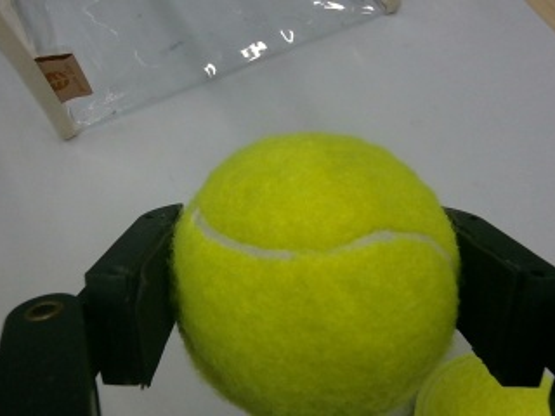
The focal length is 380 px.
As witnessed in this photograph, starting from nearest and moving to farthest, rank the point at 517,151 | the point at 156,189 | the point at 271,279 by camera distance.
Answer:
the point at 271,279
the point at 156,189
the point at 517,151

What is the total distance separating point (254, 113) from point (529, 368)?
20.5 centimetres

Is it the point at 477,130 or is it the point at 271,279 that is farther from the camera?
the point at 477,130

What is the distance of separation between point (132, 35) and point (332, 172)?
0.24 m

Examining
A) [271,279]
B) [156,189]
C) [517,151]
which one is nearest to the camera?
[271,279]

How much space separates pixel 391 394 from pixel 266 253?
0.111 ft

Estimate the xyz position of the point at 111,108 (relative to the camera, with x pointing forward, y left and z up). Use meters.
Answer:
(0.240, 0.106, 0.064)

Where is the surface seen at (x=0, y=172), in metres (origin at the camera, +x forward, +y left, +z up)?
(0.222, 0.165, 0.021)

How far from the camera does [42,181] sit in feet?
0.73

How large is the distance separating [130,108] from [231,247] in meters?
0.20

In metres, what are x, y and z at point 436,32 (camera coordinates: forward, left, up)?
(0.275, -0.116, 0.129)

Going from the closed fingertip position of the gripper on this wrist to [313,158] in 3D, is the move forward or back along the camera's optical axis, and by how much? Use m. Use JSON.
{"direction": "back", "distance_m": 0.040}

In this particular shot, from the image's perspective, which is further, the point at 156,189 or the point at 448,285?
the point at 156,189

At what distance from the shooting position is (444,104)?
0.837ft

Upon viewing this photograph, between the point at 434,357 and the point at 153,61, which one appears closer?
the point at 434,357

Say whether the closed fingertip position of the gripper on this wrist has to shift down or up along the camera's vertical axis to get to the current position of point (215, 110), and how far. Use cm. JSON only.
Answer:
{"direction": "up", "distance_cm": 7.0}

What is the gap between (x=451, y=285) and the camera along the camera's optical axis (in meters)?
0.07

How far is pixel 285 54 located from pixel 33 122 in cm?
16.9

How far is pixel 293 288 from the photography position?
65mm

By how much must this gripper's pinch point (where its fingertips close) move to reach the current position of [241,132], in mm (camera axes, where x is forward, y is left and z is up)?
(127, 31, 54)

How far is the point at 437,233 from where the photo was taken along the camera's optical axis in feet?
0.24

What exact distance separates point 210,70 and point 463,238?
214 millimetres

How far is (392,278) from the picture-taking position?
67mm

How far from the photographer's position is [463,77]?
26.3 cm

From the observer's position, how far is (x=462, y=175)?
0.784 ft

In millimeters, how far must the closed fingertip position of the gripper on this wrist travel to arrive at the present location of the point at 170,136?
153

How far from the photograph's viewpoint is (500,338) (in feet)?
0.24
